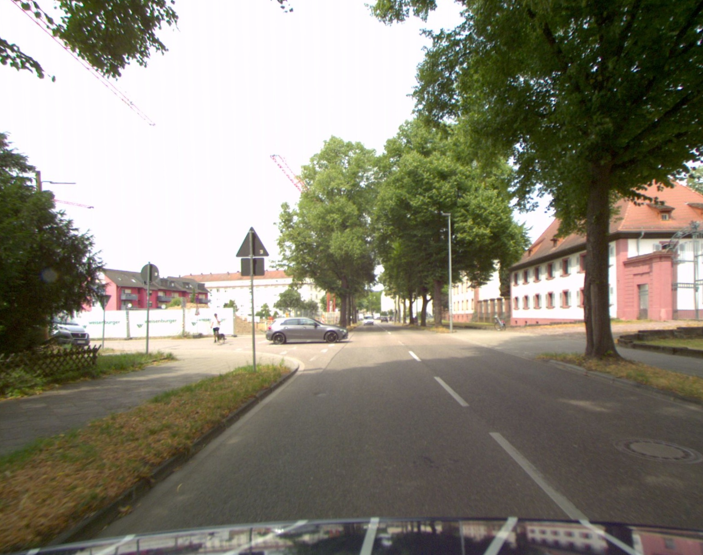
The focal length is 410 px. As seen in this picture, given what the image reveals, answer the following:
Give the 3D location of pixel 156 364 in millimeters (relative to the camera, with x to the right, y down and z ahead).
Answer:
(-5412, 2468, 11621)

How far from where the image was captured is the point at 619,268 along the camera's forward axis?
28693 mm

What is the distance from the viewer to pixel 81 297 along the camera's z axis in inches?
408

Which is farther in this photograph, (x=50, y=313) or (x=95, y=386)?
(x=50, y=313)

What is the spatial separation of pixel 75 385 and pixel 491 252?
30.5 metres

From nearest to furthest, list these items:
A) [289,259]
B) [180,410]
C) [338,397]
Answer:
[180,410] → [338,397] → [289,259]

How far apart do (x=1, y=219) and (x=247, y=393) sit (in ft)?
17.9

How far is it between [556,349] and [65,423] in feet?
44.6

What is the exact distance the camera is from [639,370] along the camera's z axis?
814cm

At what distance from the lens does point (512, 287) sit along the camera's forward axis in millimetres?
51148

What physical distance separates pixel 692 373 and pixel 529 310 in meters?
39.4

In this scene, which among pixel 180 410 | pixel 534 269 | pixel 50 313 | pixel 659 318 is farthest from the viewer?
pixel 534 269

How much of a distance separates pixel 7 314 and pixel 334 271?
102ft

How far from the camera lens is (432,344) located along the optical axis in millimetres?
16929

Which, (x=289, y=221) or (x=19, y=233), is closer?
(x=19, y=233)

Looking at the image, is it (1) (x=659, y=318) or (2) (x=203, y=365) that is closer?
(2) (x=203, y=365)

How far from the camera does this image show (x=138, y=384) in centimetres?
942

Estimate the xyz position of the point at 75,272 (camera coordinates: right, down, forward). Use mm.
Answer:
(-6381, -84, 9989)

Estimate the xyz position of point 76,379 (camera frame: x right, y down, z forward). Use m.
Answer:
(-5.96, 2.24, 9.14)

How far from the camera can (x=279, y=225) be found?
1540 inches

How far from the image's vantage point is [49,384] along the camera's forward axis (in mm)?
8489

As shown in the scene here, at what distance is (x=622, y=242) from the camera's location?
28.5 meters

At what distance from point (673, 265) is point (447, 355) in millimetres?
20672
